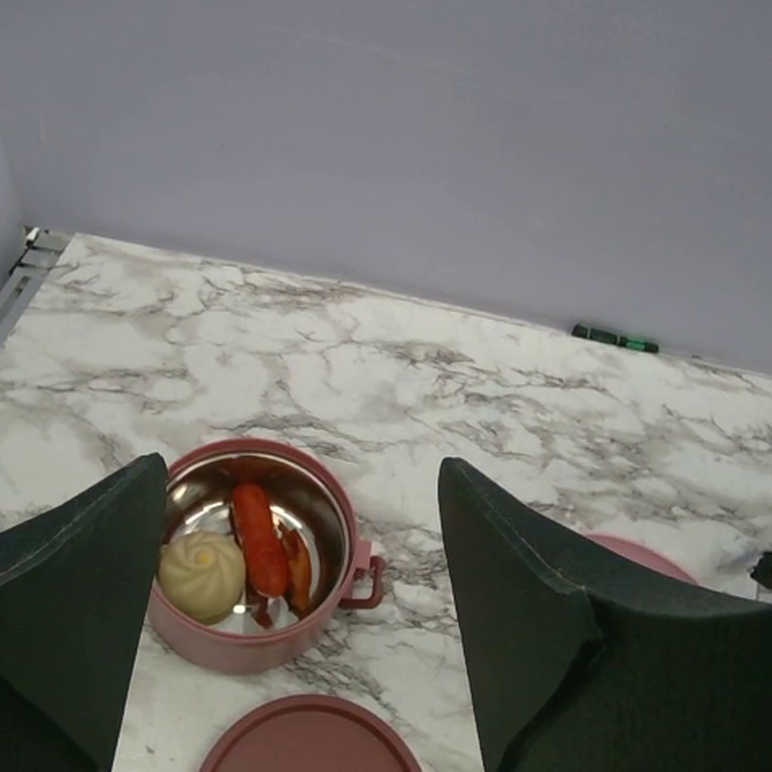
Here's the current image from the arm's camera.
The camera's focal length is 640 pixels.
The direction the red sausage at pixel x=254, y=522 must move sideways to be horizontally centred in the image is right.
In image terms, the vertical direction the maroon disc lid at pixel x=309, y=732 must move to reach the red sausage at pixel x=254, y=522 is up.
